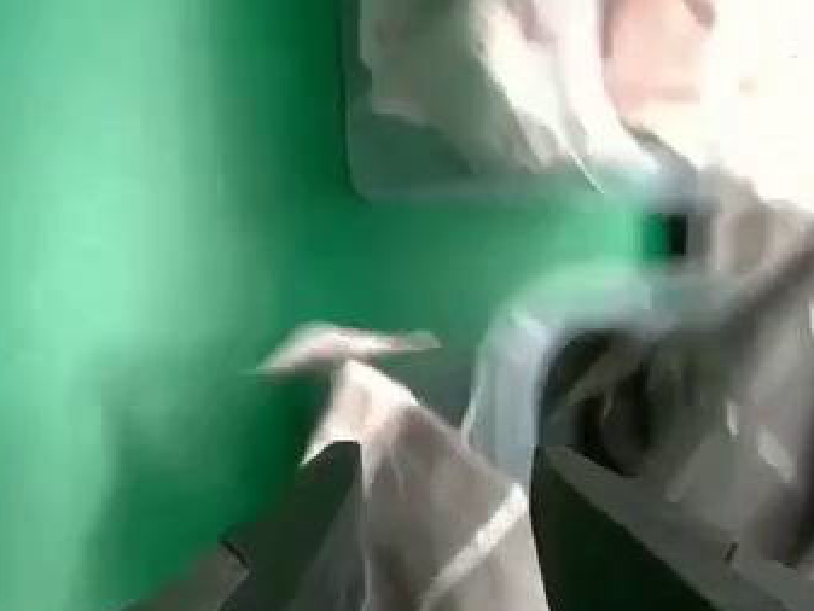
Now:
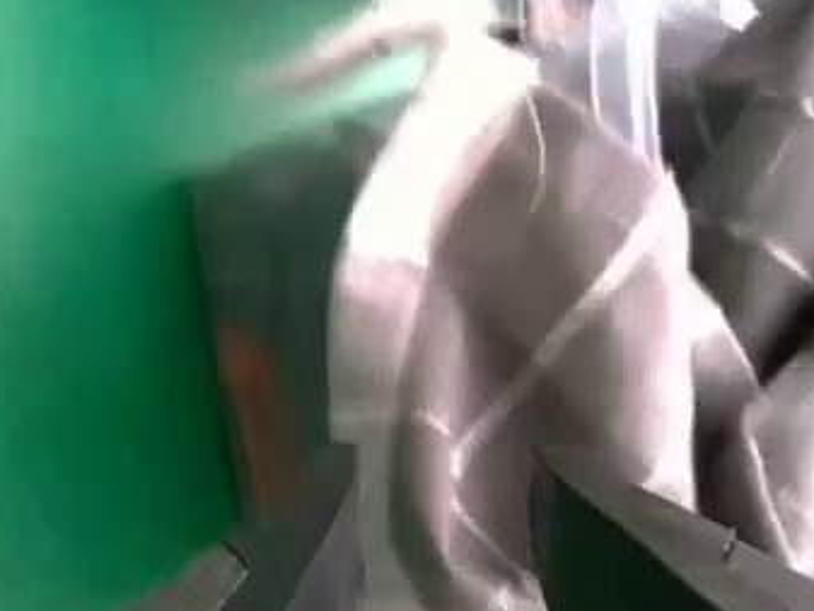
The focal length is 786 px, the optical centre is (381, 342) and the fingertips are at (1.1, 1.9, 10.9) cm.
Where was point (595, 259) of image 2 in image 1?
[451, 547]
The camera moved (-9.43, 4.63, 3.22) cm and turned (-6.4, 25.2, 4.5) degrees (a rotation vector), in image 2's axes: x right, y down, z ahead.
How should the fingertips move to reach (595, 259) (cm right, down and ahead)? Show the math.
Same point in image 1: (451, 547)
Lens distortion: small
With the camera's turn undone = (451, 547) rotated by (6.4, -25.2, -4.5) degrees = (109, 471)
Shift in x = 109 - 595 = -486 px
Pixels from centre = 109 - 381 = -272 px
Depth = (focal length * move right - pixels from centre * move ahead) / shift = (786 * (-9.43) - (-272) * 3.22) / (-486) = (-7411.98 - (-875.84)) / (-486) = -6536.14 / (-486) = 13.4 cm
Right of the camera = (x - centre x) * depth / focal length = (595 - 381) * 13.4 / 786 = 3.6 cm
Down from the camera = (y - centre y) * depth / focal length = (259 - 342) * 13.4 / 786 = -1.4 cm
Offset = (right, down, depth) - fingertips = (3.6, -1.4, 13.4) - (1.1, 1.9, 10.9) = (2.5, -3.3, 2.5) cm
Is that point where the fingertips would close? no
